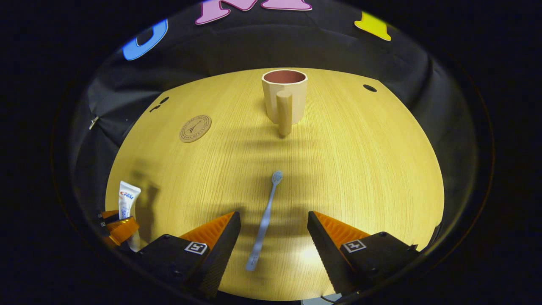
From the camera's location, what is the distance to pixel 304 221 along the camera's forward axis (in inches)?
6.43

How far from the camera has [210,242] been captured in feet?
0.257

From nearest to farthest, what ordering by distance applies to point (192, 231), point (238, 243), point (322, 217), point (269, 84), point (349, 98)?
point (192, 231)
point (322, 217)
point (238, 243)
point (269, 84)
point (349, 98)

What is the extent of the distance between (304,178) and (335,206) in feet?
0.226

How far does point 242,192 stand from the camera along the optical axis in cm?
19.5

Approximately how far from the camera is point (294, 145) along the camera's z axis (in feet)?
0.754

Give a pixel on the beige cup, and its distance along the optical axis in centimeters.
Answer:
(284, 98), 15.6 centimeters

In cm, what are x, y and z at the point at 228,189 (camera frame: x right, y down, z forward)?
(-6.7, 5.8, 20.0)

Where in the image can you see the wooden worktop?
[360,169]

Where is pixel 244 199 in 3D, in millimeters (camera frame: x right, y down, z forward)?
(-38, 71, 189)

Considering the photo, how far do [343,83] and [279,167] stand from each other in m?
0.389

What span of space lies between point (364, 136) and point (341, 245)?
0.790 ft

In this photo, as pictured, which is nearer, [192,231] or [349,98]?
[192,231]

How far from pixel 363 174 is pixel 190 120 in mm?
405

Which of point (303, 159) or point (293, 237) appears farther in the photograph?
point (303, 159)

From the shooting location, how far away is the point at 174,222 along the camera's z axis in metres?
0.170

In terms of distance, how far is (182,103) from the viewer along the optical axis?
36.6 centimetres

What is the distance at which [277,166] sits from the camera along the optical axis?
0.212 meters

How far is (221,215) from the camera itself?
17.8cm

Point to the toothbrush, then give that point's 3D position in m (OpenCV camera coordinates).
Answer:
(265, 220), at (-0.007, 0.100, 0.169)
